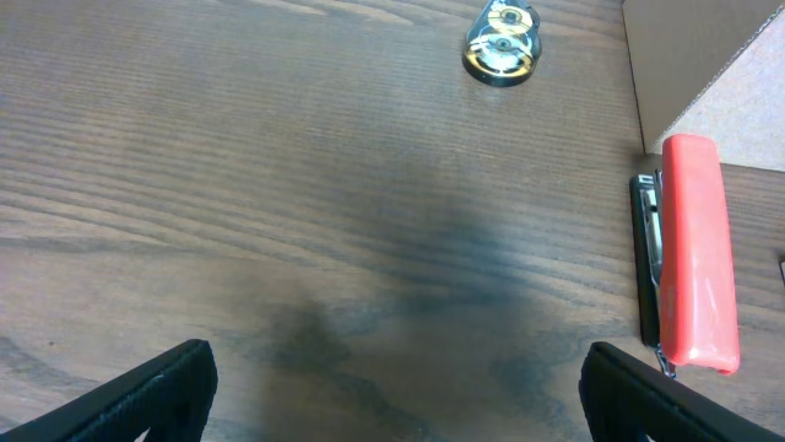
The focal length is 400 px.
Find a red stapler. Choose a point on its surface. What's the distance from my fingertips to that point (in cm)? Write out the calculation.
Where the fingertips would meet: pixel (391, 362), depth: about 9.5 cm
Red stapler: pixel (680, 210), depth: about 16.4 cm
Forward = object depth - fingertip depth = 16.4 - 9.5 = 6.9 cm
Right of the fingertips: about 11.9 cm
Down from the fingertips: about -3.8 cm
Total distance = sqrt(forward^2 + right^2 + down^2) = sqrt(6.9^2 + 11.9^2 + (-3.8)^2) = 14.3 cm
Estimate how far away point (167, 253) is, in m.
0.19
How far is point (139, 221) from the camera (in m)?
0.20
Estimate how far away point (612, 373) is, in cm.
8.2
